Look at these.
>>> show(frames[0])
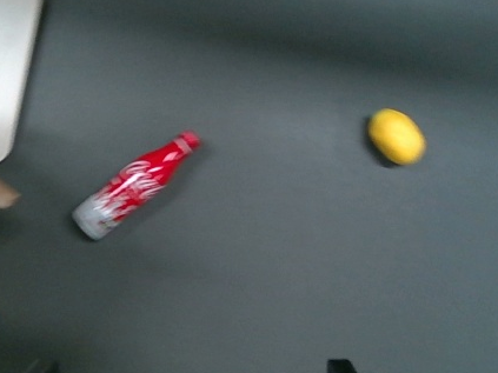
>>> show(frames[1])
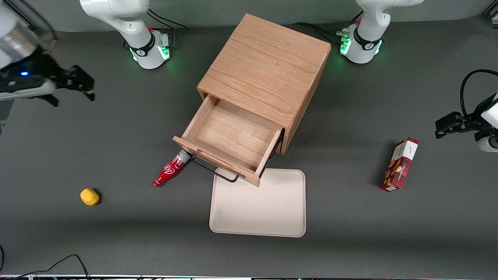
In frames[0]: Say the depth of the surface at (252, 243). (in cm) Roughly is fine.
64
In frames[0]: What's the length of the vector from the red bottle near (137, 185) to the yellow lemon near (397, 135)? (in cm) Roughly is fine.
35
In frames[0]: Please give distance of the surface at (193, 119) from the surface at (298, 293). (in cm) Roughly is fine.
29
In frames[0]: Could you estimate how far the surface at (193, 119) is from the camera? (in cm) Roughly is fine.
64
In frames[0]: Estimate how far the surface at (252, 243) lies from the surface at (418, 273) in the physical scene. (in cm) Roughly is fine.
25
